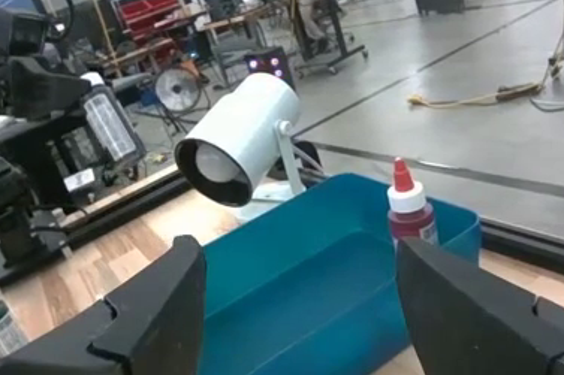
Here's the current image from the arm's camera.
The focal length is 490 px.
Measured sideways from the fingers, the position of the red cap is 10.1 centimeters to the right.
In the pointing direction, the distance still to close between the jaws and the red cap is 25.5 centimeters.
